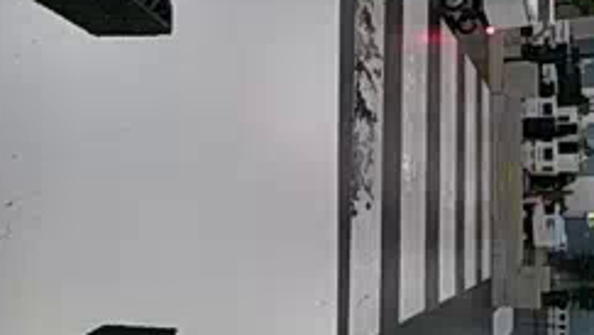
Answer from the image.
Q1. Please compare pixel (287,103) and pixel (86,69) and say which is nearer to the camera.
A1. pixel (86,69)

Q2. Give the depth of pixel (370,123) relative to the camera. In cm, please. Digits only.
A2. 274.4

Q3. Please estimate how far pixel (270,177) lies from pixel (86,69). In cm, please. Digits only.
A3. 20.4

Q4. For this image, is the camera closer to pixel (270,177) or not, when compared with pixel (531,213)?
A4. yes

Q5. For this image, determine the depth of pixel (492,314). In cm, please. Digits only.
A5. 611.7

Q6. Report the depth value at pixel (240,204). In cm, please. Digits only.
A6. 46.4

Q7. Using depth, how far is pixel (370,123) from pixel (240,204)? In cm, please. Digits only.
A7. 233.4

